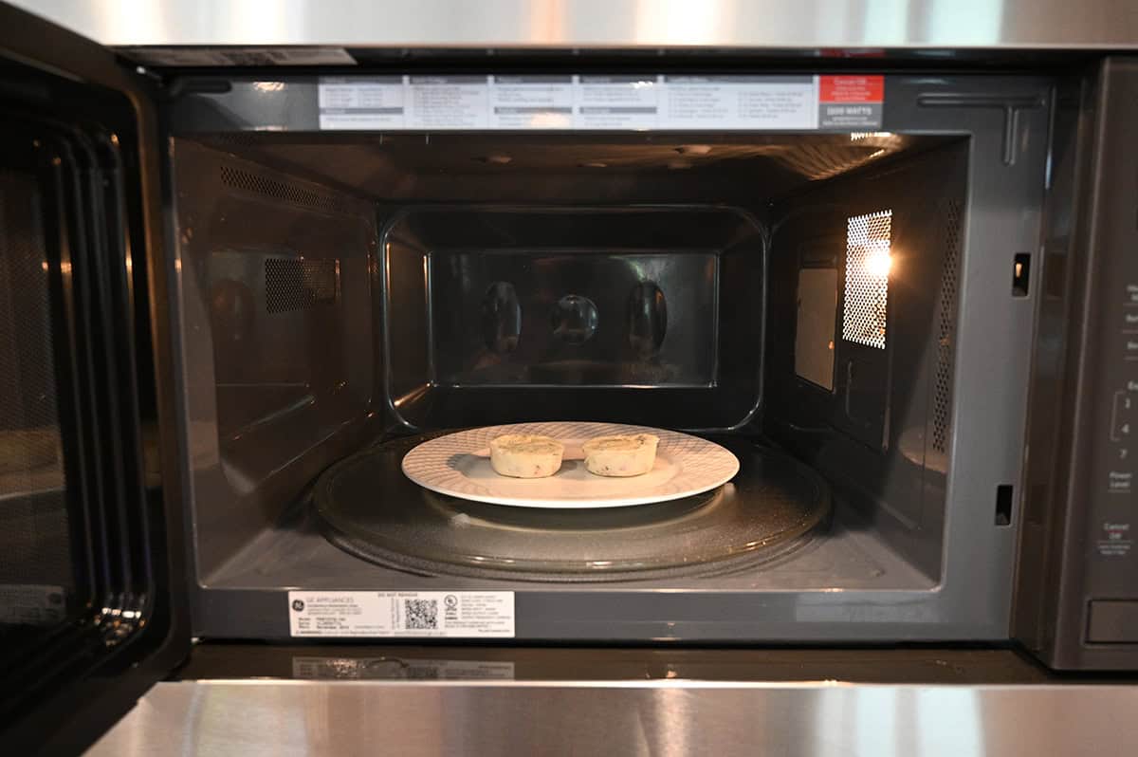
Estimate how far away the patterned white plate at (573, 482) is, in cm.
85.5
